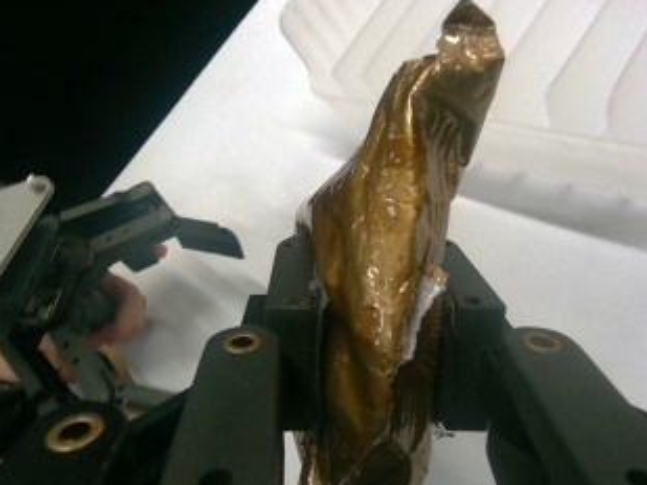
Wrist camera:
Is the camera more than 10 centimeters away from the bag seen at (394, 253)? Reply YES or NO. NO
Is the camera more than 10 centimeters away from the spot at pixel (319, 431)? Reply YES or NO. NO
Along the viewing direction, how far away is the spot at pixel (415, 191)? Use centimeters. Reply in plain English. The camera is 7.5 centimeters from the spot at pixel (415, 191).
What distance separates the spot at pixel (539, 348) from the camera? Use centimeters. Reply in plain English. Around 7.1 centimeters.
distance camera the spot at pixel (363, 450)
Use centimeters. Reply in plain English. About 7.2 centimeters.
